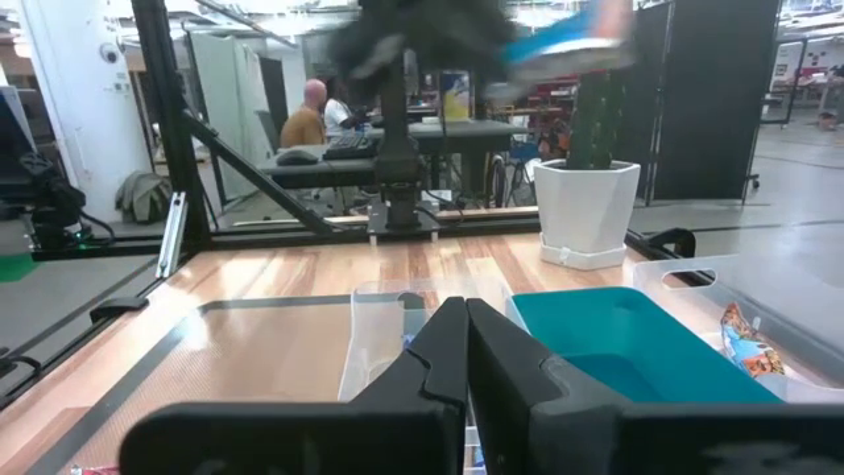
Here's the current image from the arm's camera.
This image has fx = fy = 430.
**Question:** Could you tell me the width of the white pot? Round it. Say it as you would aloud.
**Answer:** thirteen centimetres

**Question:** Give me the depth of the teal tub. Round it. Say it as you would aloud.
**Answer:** forty-one centimetres

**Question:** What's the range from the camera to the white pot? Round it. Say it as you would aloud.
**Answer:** fifty-nine centimetres

